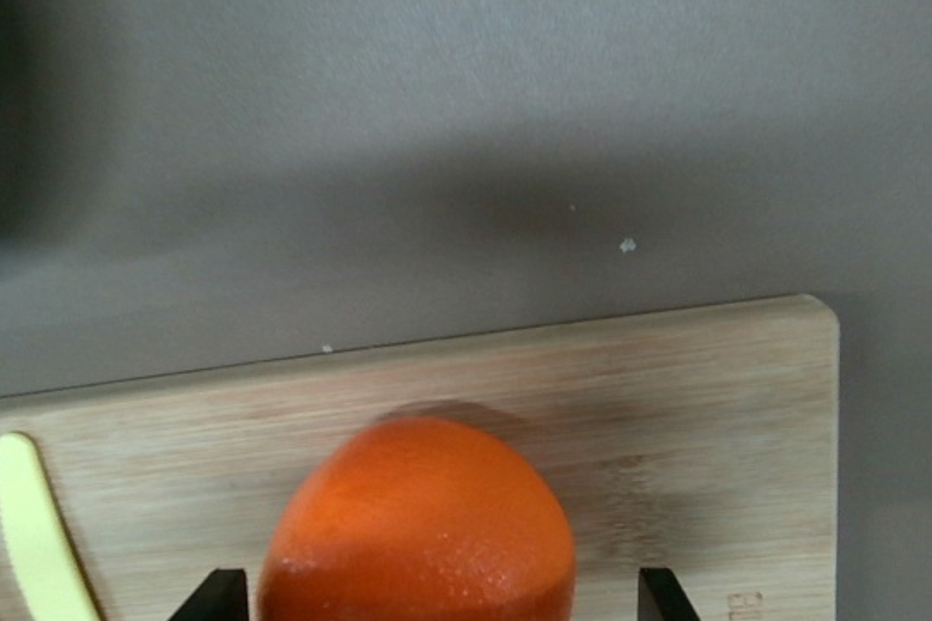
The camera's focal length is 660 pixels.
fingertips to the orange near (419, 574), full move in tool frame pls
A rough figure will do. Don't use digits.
left zero inches, up one inch, back one inch
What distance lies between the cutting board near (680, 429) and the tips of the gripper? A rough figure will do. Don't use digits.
three inches
